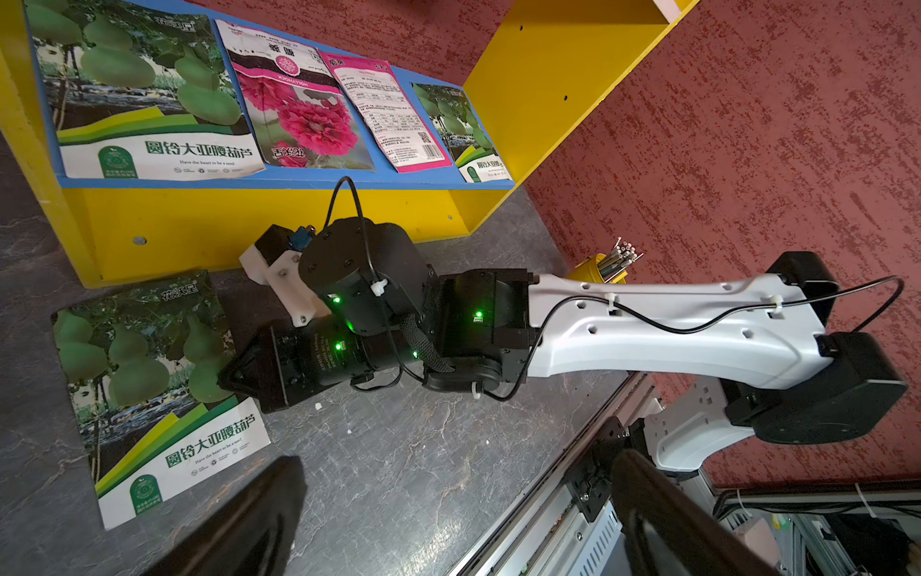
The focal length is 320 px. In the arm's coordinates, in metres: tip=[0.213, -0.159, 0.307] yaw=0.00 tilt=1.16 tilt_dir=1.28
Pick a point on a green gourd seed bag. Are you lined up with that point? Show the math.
Green gourd seed bag: pixel (149, 379)
Where the gripper would land if lowered vertically: (281, 507)
Gap right in the image ≈ -0.135 m
Gap up in the image ≈ 0.087 m
Image right, in the arm's axes = (cos(yaw), sin(yaw)) = (cos(0.00), sin(0.00)) = (1.000, 0.000)
Image up, in the arm's axes = (-sin(yaw), cos(yaw)) = (0.000, 1.000)
Move = gap right × image right + gap up × image up = -0.135 × (1.000, 0.000) + 0.087 × (0.000, 1.000) = (-0.135, 0.087) m
Goal = tip + move = (0.213, -0.159) + (-0.135, 0.087) = (0.078, -0.072) m
Length of the move = √((-0.135)² + 0.087²) = 0.161 m
Lined up (within 0.02 m)? 0.161 ≥ 0.02, so no
